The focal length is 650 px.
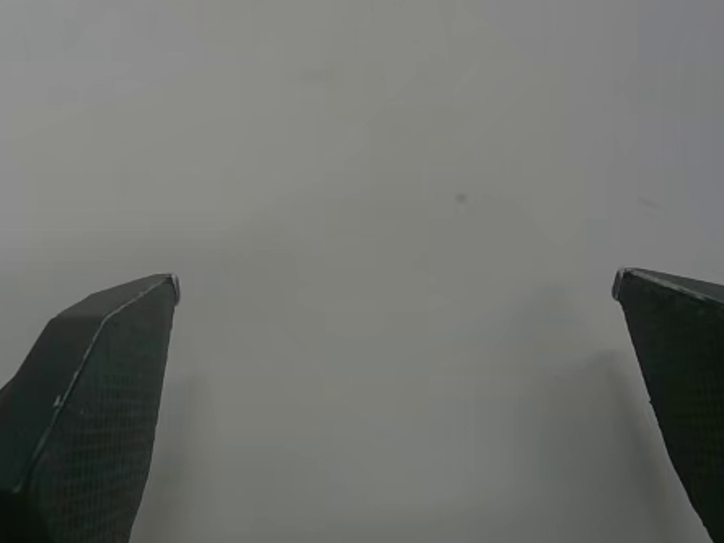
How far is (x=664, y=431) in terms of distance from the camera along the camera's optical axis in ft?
0.295

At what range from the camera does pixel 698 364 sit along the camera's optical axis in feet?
0.270

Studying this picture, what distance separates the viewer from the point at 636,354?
9.4cm

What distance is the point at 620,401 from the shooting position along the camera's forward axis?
3.89 inches

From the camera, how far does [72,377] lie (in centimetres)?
6.4

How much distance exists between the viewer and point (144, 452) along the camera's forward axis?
8.1 centimetres

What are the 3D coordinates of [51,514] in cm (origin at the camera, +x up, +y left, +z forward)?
(-2.3, 2.9, 5.8)

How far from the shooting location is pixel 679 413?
88mm

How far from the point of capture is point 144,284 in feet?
0.292

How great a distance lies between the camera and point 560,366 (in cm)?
10.3
